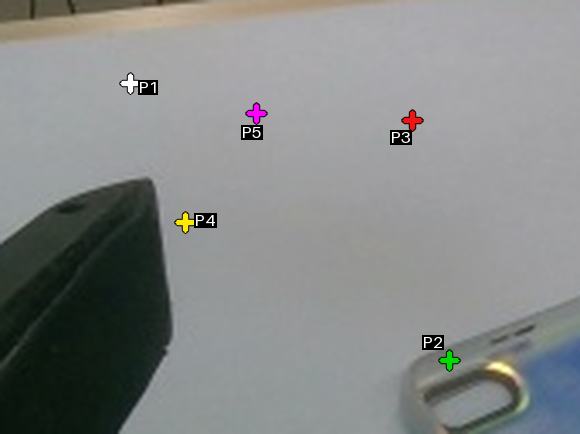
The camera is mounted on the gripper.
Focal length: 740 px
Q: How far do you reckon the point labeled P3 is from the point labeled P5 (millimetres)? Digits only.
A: 72
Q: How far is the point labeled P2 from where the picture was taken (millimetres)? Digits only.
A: 213
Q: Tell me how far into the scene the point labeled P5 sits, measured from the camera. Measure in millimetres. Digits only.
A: 348
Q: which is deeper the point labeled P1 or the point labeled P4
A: point labeled P1
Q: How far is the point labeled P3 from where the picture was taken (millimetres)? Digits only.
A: 340
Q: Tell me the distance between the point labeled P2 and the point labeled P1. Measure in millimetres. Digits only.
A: 230
